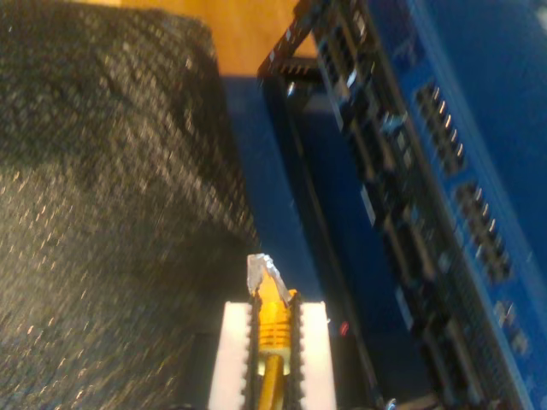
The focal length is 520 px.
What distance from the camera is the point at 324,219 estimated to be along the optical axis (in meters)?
0.627

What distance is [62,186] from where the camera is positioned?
1.575ft

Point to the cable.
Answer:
[273,320]

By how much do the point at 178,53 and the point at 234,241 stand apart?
0.224 metres

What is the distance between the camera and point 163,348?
47.5 cm

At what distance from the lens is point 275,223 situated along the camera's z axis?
627 millimetres

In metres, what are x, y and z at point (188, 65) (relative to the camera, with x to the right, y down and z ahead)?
(-0.104, -0.157, 0.594)

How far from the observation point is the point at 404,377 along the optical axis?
59.9 cm

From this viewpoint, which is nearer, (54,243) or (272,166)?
(54,243)

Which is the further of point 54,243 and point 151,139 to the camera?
point 151,139

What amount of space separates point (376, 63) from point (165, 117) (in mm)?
226

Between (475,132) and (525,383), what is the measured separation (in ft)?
0.656

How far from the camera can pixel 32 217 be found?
1.505ft

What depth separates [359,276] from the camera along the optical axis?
61.9cm

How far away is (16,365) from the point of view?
414 millimetres

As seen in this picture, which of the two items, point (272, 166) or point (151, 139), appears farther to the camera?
point (272, 166)

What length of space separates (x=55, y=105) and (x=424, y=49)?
1.129 feet

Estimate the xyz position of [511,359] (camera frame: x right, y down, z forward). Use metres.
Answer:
(0.181, 0.122, 0.410)
